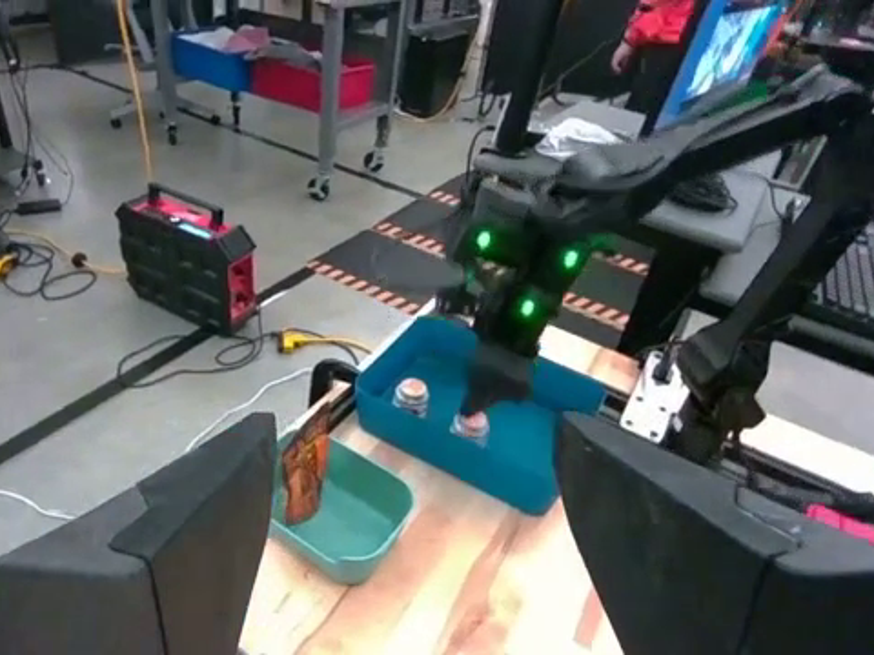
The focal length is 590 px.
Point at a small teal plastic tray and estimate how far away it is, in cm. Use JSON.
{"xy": [345, 539], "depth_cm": 58.3}
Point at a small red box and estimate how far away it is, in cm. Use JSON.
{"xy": [288, 82], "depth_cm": 322.9}
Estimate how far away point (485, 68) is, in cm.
498.8
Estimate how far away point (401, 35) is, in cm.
330.2
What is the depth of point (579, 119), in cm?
126.2
